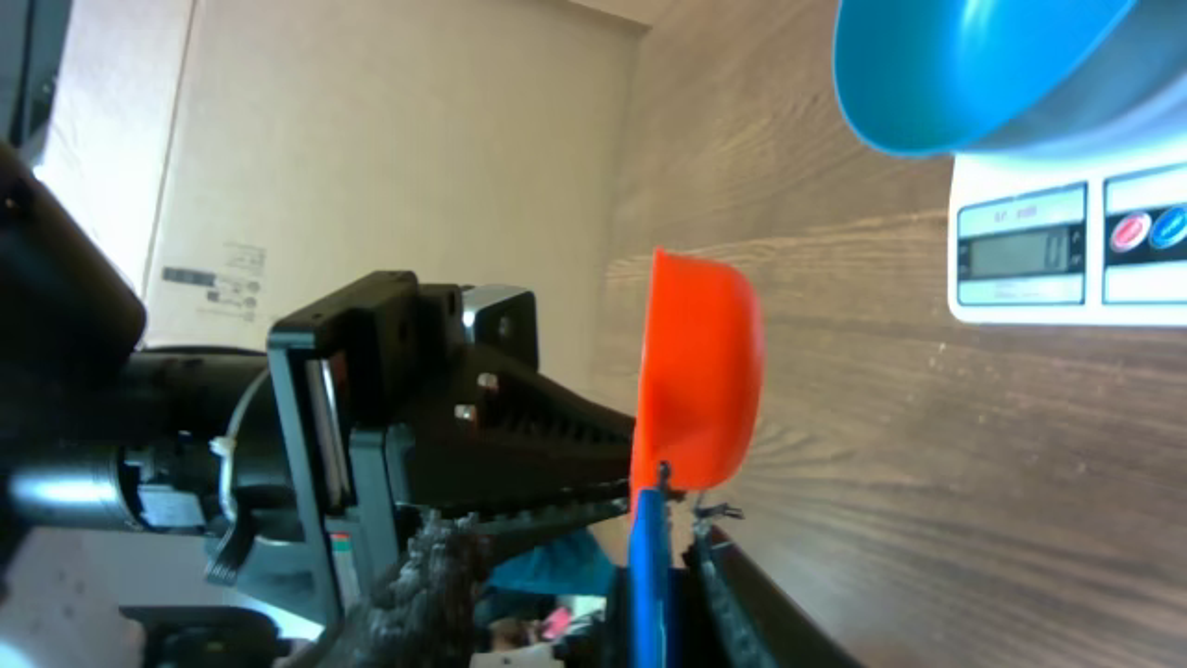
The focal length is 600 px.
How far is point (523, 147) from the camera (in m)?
0.956
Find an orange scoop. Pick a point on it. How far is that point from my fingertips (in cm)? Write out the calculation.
Where the fingertips would meet: at (587, 552), depth ≈ 9.5 cm
Orange scoop: at (701, 340), depth ≈ 13.2 cm
Ahead = object depth - fingertip depth = 13.2 - 9.5 = 3.7 cm
Right of the fingertips ≈ 2.5 cm
Down from the fingertips ≈ -3.3 cm
Distance = √(ahead² + right² + down²) = √(3.7² + 2.5² + (-3.3)²) = 5.6 cm
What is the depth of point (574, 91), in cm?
97.5
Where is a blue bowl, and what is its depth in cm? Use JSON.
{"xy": [967, 75], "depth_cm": 31.0}
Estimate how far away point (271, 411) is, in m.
0.159
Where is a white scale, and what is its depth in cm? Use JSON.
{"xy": [1065, 210], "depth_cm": 27.6}
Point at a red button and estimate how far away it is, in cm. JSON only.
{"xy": [1132, 231], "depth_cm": 25.1}
